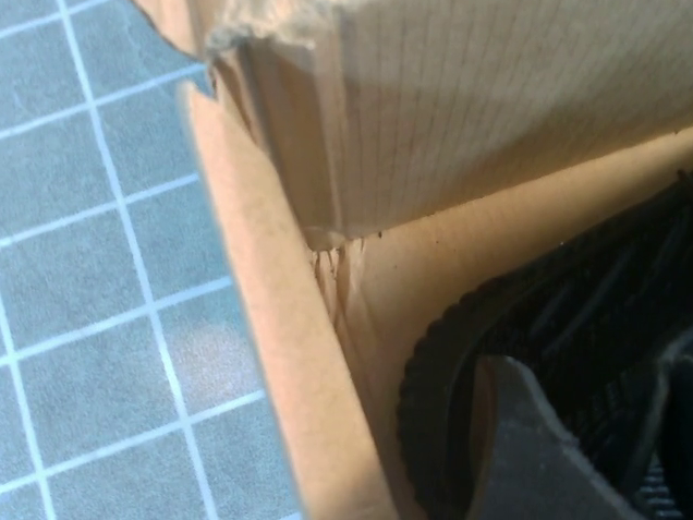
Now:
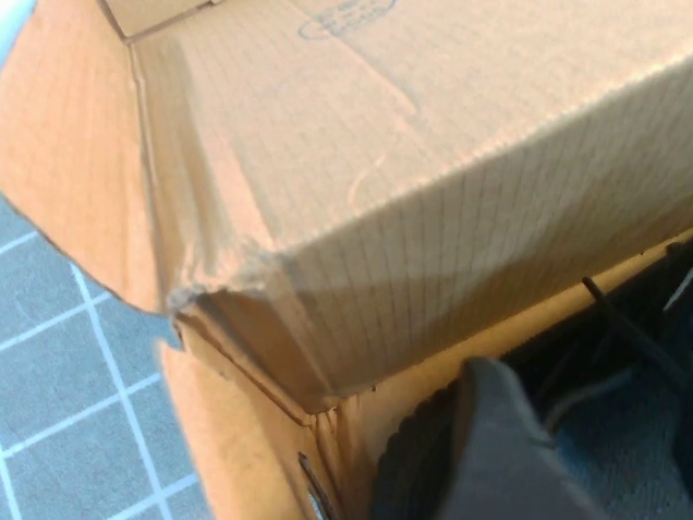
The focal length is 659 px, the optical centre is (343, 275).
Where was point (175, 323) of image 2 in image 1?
[212, 70]
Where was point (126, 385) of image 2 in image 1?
[125, 194]
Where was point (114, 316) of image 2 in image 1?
[117, 121]
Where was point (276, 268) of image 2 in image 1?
[331, 25]
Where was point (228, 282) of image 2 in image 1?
[277, 30]
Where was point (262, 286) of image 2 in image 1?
[311, 45]
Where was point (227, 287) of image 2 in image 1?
[275, 35]
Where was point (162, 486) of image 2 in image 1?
[155, 298]
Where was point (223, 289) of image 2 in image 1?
[271, 37]
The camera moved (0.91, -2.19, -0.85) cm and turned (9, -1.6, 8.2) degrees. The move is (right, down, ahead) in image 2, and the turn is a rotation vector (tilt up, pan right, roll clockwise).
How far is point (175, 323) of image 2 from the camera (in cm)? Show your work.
In image 1: (212, 70)
Lens distortion: small
Corrected for the turn = (212, 70) rotated by (-9, 1.6, -8.2) degrees = (215, 198)
Shift in y = 198 - 323 = -125 px
Pixels from centre = 198 - 275 = -77 px
Depth = (focal length * move down - pixels from centre * move ahead) / shift = (659 * (-2.19) - (-77) * (-0.85)) / (-125) = (-1443.21 - 65.45) / (-125) = -1508.66 / (-125) = 12.1 cm
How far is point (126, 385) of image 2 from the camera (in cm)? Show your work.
In image 1: (125, 194)
Lens distortion: small
Corrected for the turn = (125, 194) rotated by (-9, 1.6, -8.2) degrees = (144, 328)
Shift in y = 328 - 385 = -57 px
Pixels from centre = 328 - 275 = 53 px
Depth = (focal length * move down - pixels from centre * move ahead) / shift = (659 * (-2.19) - 53 * (-0.85)) / (-57) = (-1443.21 - (-45.05)) / (-57) = -1398.16 / (-57) = 24.5 cm
